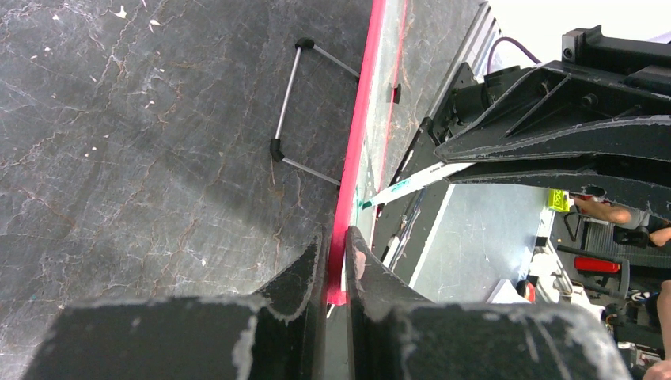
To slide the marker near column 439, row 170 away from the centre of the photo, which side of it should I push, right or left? Left.
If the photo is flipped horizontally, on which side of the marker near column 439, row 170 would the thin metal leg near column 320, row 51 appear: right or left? Right.
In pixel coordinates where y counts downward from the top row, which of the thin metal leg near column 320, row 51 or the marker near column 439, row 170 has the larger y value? The marker.
